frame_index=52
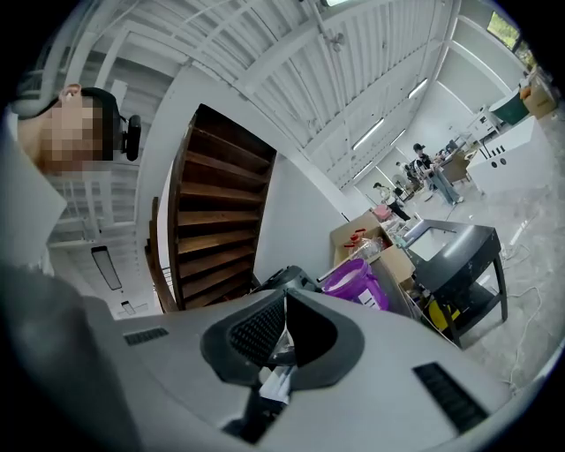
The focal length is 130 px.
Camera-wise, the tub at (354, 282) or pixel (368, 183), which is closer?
the tub at (354, 282)
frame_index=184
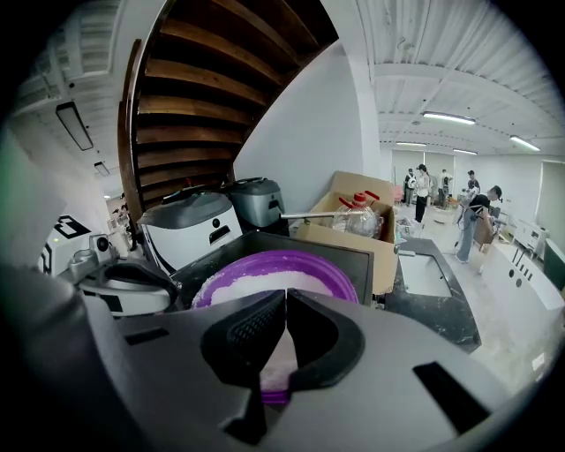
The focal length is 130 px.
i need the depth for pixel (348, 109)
0.91 metres
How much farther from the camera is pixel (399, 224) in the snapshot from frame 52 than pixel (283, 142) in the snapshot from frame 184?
0.52 metres
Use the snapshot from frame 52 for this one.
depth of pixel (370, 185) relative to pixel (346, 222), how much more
2.91 metres
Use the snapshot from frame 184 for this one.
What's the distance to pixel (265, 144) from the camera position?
1.41 metres
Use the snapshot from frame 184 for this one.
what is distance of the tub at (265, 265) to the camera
0.19 metres
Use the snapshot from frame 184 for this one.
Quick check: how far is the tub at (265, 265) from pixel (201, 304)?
0.10 metres
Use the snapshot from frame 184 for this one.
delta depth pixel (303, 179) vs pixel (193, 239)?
0.83 metres
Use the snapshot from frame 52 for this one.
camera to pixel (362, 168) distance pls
4.54 metres
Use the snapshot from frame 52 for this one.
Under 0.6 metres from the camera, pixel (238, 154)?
no
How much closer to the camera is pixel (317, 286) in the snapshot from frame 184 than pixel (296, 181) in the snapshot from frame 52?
1.62 metres
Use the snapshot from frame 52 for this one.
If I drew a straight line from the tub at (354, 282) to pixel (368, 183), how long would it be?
5.41 metres
